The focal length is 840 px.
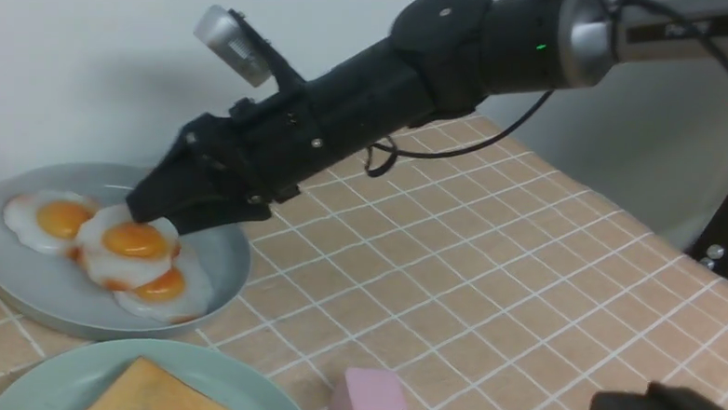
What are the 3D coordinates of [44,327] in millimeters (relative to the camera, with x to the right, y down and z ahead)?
(-200, 76, 513)

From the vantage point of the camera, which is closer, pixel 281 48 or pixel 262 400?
pixel 262 400

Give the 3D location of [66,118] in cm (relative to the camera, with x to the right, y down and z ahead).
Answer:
(-22.3, -6.5, 62.3)

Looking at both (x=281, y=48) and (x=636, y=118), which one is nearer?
(x=281, y=48)

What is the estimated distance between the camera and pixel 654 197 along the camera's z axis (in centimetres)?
175.1

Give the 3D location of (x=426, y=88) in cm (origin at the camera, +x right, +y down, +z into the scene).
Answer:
(3.8, -7.2, 52.2)

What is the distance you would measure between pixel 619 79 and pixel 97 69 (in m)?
0.908

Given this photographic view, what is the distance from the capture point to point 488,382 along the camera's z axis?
1.974 feet

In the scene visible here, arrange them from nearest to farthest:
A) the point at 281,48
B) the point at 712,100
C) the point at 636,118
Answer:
the point at 281,48, the point at 636,118, the point at 712,100

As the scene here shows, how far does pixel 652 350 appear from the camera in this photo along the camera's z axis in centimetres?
70.0

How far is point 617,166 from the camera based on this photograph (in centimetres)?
150.6

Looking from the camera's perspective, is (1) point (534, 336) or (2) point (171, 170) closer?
(2) point (171, 170)

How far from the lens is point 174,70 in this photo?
672mm

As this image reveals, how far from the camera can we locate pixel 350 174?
795 mm

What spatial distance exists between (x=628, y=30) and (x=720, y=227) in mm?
481

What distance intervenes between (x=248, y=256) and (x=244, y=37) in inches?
6.27

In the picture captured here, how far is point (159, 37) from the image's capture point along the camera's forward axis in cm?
64.4

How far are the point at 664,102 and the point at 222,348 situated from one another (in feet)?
3.798

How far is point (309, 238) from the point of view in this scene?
68.6 centimetres

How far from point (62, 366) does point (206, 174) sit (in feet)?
0.483

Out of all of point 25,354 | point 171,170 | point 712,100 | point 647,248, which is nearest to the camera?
point 25,354

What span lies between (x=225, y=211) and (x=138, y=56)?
158 mm

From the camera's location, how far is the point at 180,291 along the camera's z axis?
0.566 metres
